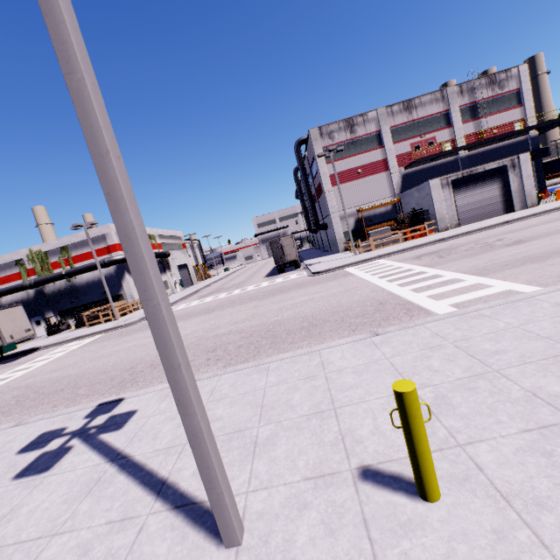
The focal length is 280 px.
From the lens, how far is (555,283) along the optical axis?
25.6ft

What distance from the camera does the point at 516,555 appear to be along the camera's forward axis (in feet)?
7.15

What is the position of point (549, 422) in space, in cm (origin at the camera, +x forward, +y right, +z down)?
(325, 314, 165)

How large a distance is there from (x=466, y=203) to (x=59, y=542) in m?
32.0

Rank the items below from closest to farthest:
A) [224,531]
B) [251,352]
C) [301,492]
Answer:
[224,531]
[301,492]
[251,352]

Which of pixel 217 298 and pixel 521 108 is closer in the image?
pixel 217 298

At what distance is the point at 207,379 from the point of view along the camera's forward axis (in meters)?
7.23

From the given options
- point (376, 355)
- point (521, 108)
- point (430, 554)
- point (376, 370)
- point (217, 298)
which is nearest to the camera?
point (430, 554)

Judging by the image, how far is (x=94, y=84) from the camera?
2.42 metres

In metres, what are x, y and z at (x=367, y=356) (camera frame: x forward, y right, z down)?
(6.05, 1.90, 1.66)

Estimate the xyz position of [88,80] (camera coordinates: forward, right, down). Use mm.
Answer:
(2336, -1595, -1661)

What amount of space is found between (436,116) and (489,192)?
498 inches

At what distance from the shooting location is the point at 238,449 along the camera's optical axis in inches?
168

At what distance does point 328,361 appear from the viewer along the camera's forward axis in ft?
20.7

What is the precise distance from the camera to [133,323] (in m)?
23.8

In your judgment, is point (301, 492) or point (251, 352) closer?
point (301, 492)

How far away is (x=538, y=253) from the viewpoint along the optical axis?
11.3 m

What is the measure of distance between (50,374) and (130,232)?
1601 centimetres

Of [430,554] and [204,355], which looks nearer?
[430,554]

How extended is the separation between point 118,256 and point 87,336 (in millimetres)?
12772

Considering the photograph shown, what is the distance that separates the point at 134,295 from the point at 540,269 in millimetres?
37274

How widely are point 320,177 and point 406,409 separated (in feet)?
111

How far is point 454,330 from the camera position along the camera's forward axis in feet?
20.2
